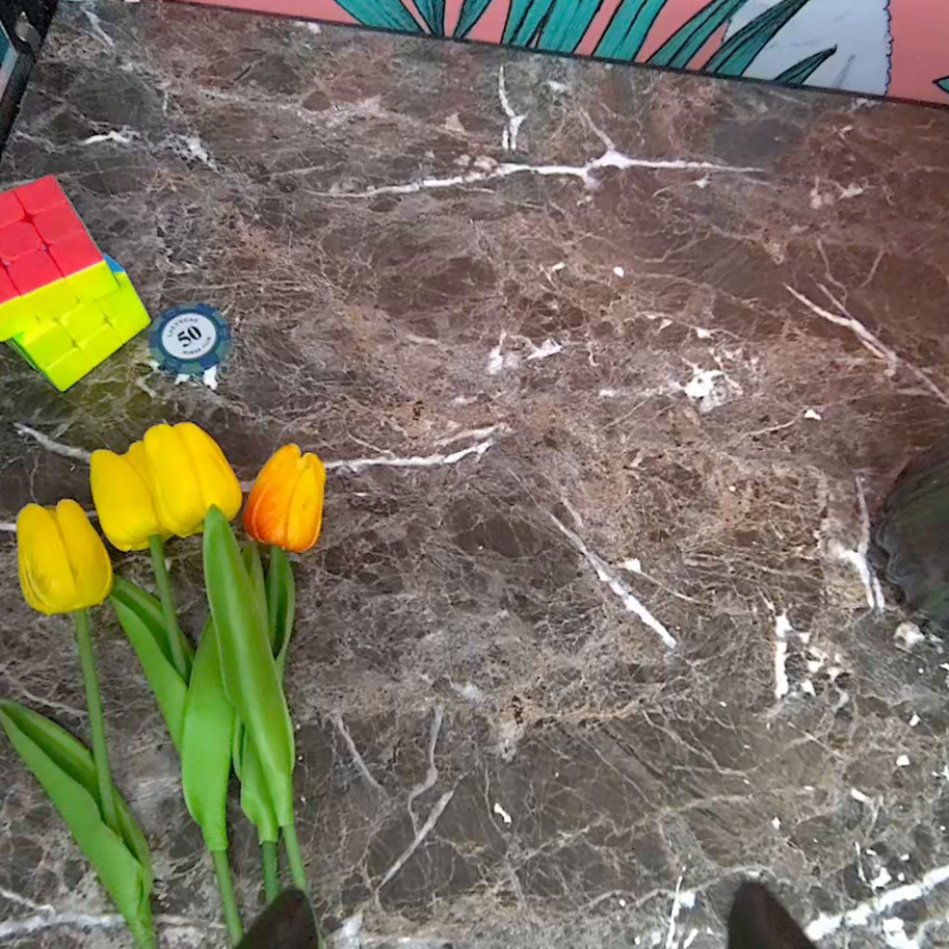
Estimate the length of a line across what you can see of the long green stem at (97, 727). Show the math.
Actual size ~ 8.5 cm
Edges: (81, 610), (111, 825)
Size in pixels = sqrt((111 - 81)**2 + (825 - 610)**2) = 217 px
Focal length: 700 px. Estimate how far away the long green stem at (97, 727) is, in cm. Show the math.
Depth = focal length * actual size / size in pixels = 700 * 8.5 / 217 = 27.4 cm
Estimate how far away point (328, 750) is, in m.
0.300
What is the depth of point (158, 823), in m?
0.281
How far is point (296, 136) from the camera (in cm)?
42.4
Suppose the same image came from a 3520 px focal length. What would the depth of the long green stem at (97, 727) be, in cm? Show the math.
Depth = focal length * actual size / size in pixels = 3520 * 8.5 / 217 = 137.9 cm
